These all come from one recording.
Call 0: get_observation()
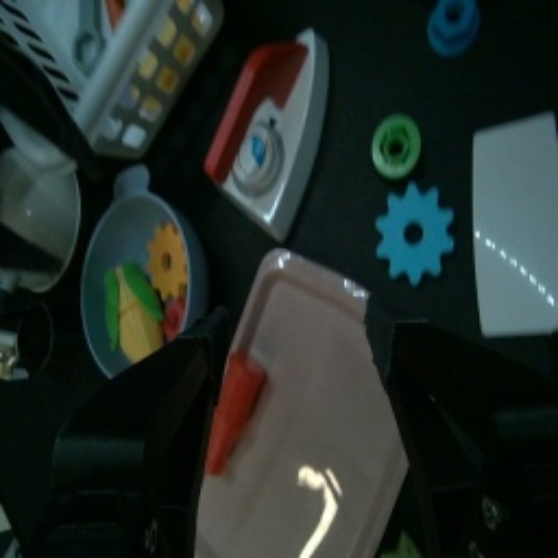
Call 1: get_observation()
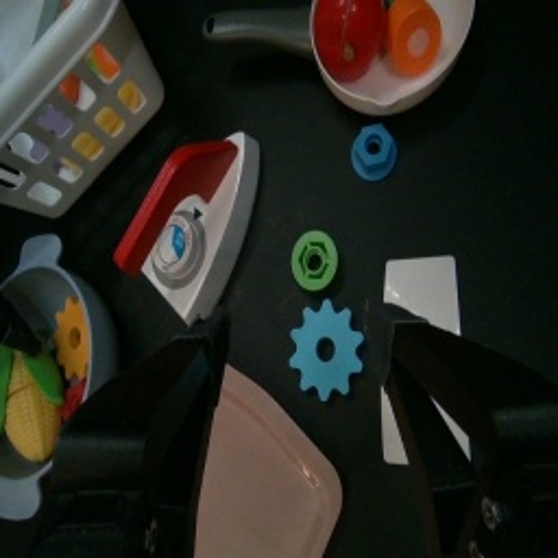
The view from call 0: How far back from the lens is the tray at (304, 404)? 255 millimetres
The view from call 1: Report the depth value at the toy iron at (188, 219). 250 millimetres
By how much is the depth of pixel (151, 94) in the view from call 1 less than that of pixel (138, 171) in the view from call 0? 60 millimetres
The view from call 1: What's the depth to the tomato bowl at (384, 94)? 251 millimetres
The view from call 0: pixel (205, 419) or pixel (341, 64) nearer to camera pixel (205, 419)
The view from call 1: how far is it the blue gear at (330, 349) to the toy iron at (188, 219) 124 millimetres
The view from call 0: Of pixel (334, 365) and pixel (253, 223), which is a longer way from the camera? pixel (253, 223)
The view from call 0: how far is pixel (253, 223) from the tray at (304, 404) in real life 117 millimetres
